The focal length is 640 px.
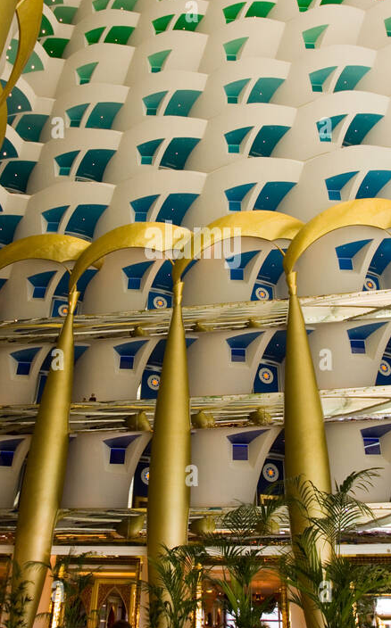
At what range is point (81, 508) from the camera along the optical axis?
16.1 metres

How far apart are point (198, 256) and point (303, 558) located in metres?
11.7

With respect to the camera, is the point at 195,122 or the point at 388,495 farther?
the point at 195,122

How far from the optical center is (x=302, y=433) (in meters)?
13.9

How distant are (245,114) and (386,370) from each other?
30.0ft

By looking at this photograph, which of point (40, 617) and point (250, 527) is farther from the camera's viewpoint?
point (40, 617)

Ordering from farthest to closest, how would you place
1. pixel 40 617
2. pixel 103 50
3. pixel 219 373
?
pixel 103 50
pixel 219 373
pixel 40 617

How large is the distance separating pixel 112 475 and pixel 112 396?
216cm

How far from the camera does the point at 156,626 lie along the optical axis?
10.1 metres

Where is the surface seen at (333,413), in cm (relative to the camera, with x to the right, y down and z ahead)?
(336, 241, 1565)

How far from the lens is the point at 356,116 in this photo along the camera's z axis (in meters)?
20.3

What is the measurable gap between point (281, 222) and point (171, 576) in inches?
450

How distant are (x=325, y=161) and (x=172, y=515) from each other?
11233 mm

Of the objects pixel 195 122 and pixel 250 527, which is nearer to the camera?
pixel 250 527

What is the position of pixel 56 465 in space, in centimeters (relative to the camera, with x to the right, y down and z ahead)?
(-325, 353, 1507)

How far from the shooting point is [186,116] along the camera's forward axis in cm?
2241

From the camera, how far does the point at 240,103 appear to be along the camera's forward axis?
2127cm

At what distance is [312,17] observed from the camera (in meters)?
22.6

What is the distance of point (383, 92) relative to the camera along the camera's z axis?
21.0 metres

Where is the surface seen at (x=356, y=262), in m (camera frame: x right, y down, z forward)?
(4.63, -1.50, 18.24)

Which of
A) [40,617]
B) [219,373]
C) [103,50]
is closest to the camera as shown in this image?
[40,617]

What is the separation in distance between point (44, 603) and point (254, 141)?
14997mm

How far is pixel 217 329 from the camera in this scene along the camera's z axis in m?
17.4
